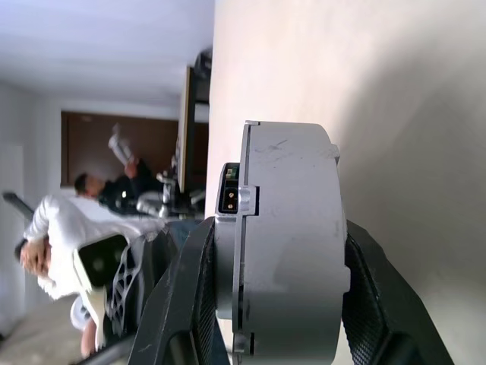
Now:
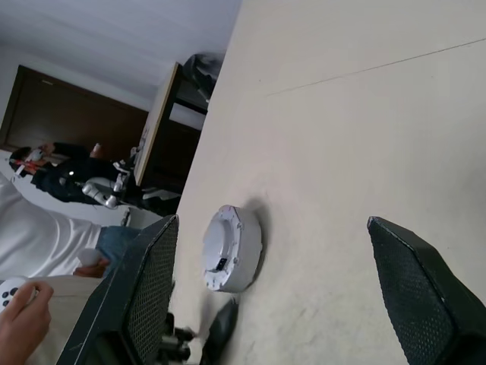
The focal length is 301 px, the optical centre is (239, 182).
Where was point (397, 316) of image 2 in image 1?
on the gripper
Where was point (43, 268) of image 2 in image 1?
hidden
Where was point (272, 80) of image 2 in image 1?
[243, 53]
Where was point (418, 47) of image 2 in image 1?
out of view
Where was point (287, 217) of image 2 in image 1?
hidden
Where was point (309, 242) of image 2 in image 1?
hidden
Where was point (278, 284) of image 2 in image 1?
hidden
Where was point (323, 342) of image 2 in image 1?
hidden
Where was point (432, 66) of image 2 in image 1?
out of view
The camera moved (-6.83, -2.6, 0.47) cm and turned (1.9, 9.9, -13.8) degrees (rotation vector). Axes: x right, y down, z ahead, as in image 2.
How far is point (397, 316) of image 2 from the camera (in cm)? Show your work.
In image 1: it moves with the camera, so can't triangulate
Estimated depth: about 8.4 cm
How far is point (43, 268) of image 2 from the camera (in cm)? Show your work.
In image 1: hidden, so can't triangulate
Estimated depth: about 95.4 cm
